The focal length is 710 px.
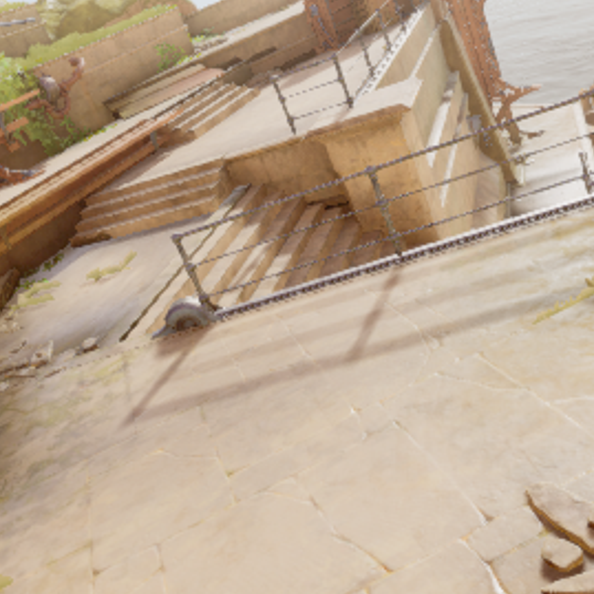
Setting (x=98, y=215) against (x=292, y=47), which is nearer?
(x=98, y=215)

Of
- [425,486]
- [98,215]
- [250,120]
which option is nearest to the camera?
[425,486]

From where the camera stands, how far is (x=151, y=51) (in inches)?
715

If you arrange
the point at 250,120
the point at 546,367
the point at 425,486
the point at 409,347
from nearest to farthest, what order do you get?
the point at 425,486, the point at 546,367, the point at 409,347, the point at 250,120

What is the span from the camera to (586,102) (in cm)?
2654

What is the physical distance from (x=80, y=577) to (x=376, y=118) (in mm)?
7441

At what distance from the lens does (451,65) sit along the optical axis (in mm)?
20349

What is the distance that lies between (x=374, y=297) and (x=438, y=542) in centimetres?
299

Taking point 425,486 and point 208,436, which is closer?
point 425,486

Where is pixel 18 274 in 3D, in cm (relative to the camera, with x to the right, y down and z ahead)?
(-468, -39, 1136)

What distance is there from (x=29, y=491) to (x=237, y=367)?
2.02 m

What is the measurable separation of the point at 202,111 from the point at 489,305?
11.0 meters

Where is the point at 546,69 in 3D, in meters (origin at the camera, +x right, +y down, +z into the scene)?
(13.97, -13.11, 41.23)

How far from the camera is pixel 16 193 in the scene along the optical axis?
12.4 m

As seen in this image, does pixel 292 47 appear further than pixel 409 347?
Yes

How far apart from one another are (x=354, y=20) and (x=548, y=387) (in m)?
16.8

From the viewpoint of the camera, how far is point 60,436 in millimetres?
6362

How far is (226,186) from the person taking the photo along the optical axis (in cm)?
1169

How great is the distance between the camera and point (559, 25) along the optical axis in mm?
50049

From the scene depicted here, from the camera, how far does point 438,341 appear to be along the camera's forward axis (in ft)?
18.6

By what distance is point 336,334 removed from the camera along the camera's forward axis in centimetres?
629

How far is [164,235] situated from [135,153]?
3.67 meters

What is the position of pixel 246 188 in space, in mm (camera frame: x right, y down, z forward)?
(-890, -1846, 11706)
